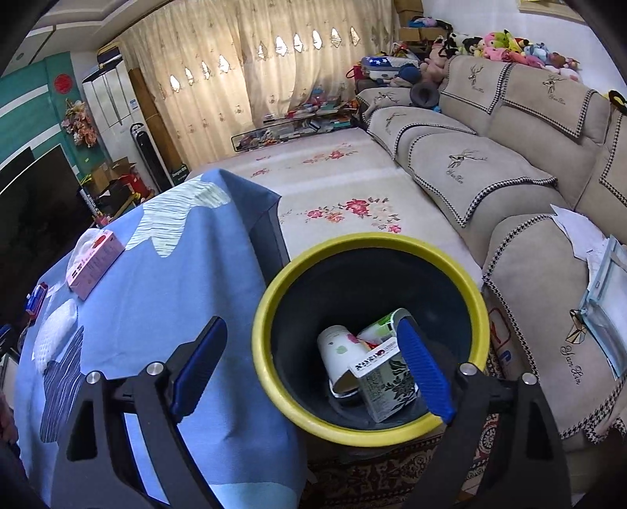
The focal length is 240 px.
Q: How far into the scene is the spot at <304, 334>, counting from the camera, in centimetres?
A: Approx. 31 cm
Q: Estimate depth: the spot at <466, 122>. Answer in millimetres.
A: Approx. 1190 mm
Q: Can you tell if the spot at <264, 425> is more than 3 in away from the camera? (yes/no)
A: Yes
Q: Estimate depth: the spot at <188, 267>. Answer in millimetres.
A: Approx. 248 mm
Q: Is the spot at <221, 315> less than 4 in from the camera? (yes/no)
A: No
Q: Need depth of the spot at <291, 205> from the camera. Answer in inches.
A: Approx. 51 in
